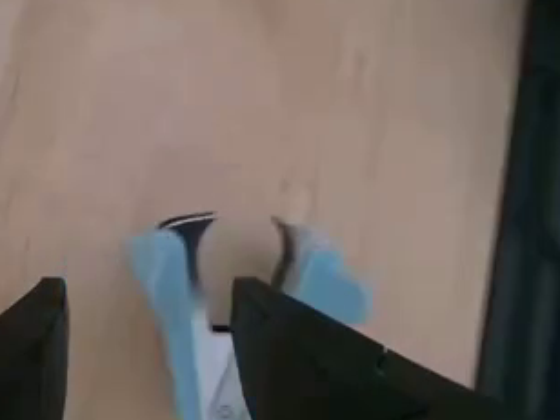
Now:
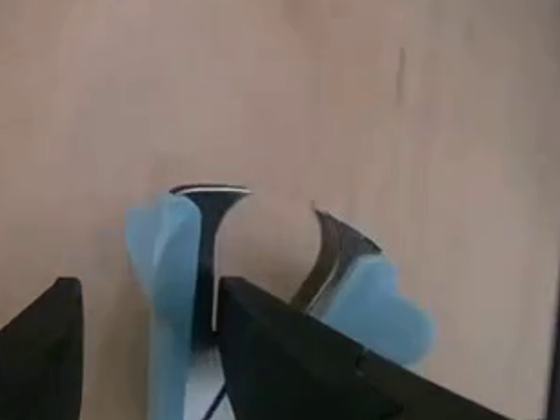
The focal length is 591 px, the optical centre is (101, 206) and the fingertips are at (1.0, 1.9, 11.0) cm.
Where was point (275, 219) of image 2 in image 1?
[244, 225]
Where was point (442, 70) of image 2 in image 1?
[393, 70]
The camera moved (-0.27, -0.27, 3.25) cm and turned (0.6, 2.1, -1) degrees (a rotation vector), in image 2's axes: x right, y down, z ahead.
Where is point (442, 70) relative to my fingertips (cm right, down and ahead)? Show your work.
Same point in image 1: (393, 70)
Lens distortion: small
Without the rotation = (393, 70) rotated by (-0.6, -2.1, 1) degrees = (368, 84)
Parallax in x = 368 − 442 = -74 px
Pixels from centre = 368 − 101 = 267 px
Depth = (focal length × move right − pixels from centre × move ahead) / parallax = (591 × (-0.27) − 267 × 3.25) / (-74) = (-159.57 − 867.75) / (-74) = -1027.32 / (-74) = 13.9 cm
Right of the camera = (x − centre x) × depth / focal length = (442 − 101) × 13.9 / 591 = 8.0 cm
Down from the camera = (y − centre y) × depth / focal length = (70 − 206) × 13.9 / 591 = -3.2 cm
From the fingertips = (right, down, depth) − fingertips = (8.0, -3.2, 13.9) − (1.0, 1.9, 11.0) = (7.0, -5.1, 2.9) cm
If I closed now, would that point be between the fingertips? no
